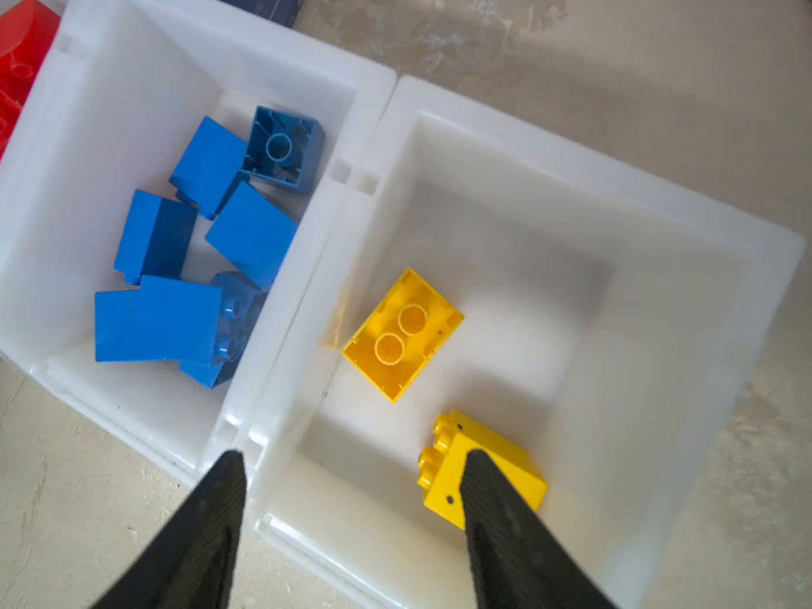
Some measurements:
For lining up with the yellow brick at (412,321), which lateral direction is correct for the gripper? right
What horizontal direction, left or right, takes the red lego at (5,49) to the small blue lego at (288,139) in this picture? right
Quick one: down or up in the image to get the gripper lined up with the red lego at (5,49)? up
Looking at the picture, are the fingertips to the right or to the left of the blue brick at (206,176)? right
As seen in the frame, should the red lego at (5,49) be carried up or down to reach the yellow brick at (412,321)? down
